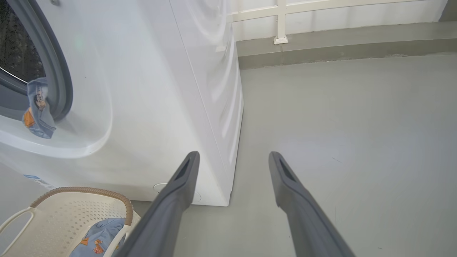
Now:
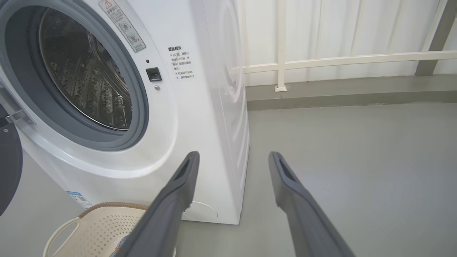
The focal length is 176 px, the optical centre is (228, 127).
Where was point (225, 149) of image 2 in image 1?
[196, 112]
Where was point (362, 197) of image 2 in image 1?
[381, 167]
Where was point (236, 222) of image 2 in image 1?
[225, 203]
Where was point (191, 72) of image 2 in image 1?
out of view
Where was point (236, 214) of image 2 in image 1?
[223, 195]
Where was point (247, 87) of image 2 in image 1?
[240, 41]
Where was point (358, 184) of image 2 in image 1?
[376, 151]
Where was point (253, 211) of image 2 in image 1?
[247, 188]
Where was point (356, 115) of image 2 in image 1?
[370, 68]
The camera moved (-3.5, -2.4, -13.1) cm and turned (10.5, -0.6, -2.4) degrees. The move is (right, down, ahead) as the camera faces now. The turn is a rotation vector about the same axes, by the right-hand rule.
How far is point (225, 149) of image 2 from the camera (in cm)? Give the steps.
Match in image 1: (196, 112)
Lens distortion: small
Corrected for the turn = (196, 112) rotated by (-10.5, 0.6, 2.4) degrees = (198, 143)
Disparity in x = 198 - 225 = -27 px
Pixels from centre = 198 - 228 = -30 px
Depth = (focal length · move right - pixels from centre · move ahead) / disparity = (176 · (-3.5) - (-30) · (-13.1)) / (-27) = (-616 - 393) / (-27) = -1009 / (-27) = 37.4 cm
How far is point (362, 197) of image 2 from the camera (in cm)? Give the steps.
Match in image 1: (381, 167)
Lens distortion: too large to triangulate
Depth by eye ≈ 51.7 cm
